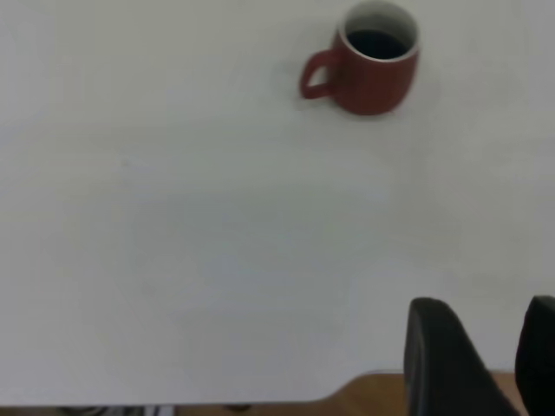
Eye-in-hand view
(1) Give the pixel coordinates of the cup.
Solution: (372, 60)
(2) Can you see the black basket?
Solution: no
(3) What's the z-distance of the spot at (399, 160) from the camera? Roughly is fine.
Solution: around 0.55 metres
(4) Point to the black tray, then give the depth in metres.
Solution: not found
